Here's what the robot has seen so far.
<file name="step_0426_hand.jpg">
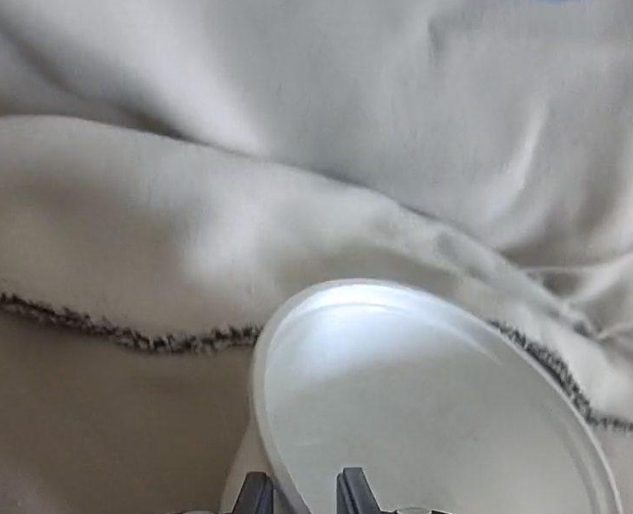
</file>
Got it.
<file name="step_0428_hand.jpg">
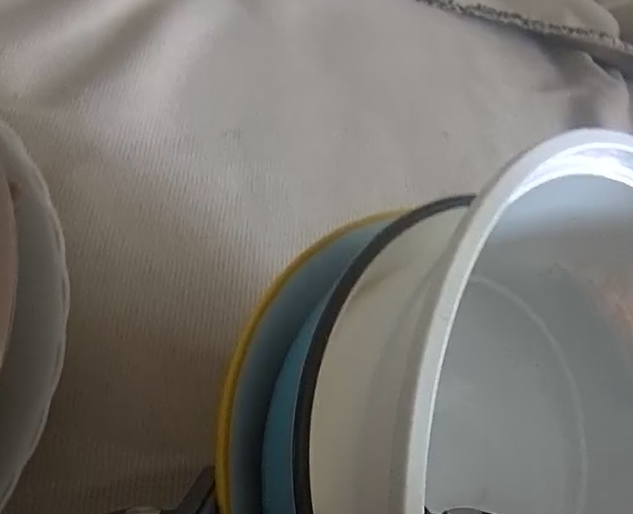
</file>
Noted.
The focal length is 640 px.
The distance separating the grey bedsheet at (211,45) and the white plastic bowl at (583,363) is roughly 0.21 m.
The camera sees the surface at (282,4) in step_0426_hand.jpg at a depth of 0.31 m.
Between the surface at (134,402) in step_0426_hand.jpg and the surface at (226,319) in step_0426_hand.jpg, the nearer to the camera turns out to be the surface at (134,402) in step_0426_hand.jpg.
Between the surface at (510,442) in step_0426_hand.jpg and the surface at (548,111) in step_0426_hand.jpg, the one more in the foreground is the surface at (510,442) in step_0426_hand.jpg.
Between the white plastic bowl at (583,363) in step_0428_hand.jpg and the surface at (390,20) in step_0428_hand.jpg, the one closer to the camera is the white plastic bowl at (583,363) in step_0428_hand.jpg.
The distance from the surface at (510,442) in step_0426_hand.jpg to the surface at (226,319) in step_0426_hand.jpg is 0.14 m.
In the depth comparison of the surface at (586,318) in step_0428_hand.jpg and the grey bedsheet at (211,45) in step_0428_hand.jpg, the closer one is the surface at (586,318) in step_0428_hand.jpg.
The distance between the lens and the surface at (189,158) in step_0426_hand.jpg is 0.31 m.
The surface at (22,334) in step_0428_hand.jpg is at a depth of 0.14 m.
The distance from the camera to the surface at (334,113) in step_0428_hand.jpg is 0.30 m.
